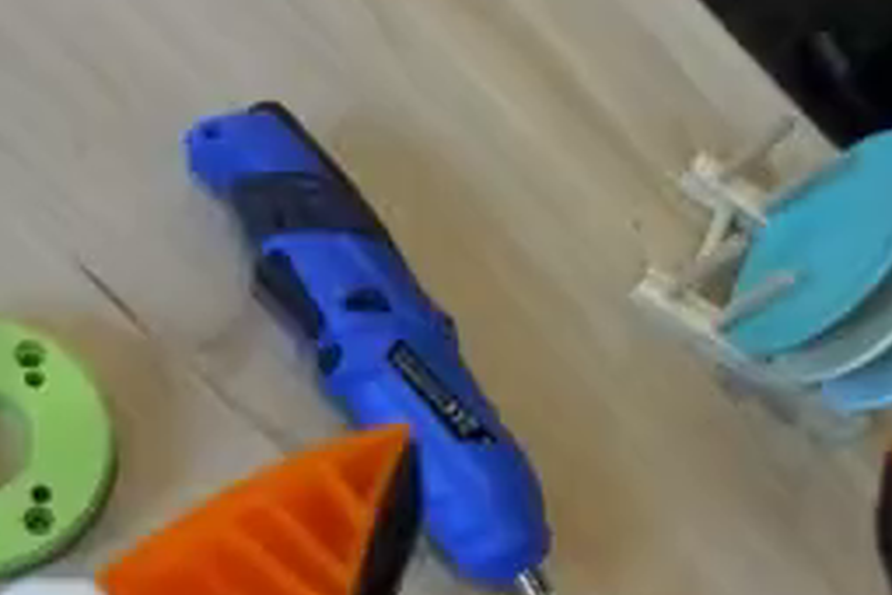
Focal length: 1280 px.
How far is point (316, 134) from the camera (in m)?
0.54
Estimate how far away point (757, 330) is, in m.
0.56
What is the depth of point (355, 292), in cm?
48.0
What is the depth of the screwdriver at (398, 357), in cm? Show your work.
Actual span ≈ 5.3 cm
Opposite edges: (338, 400), (450, 322)
Span in the image = √((450 − 338)² + (400 − 322)²) = 136 px
Depth = focal length × actual span ÷ span in the image = 1280 × 5.3 ÷ 136 = 49.9 cm
